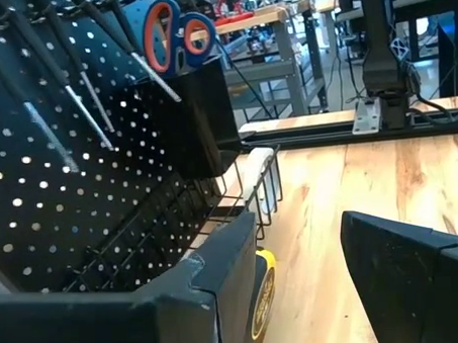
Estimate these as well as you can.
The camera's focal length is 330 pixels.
Prompt: Determine whether the yellow tape measure at (264, 287) or the peg board at (40, 177) is closer to the gripper's fingertip.
Response: yellow tape measure

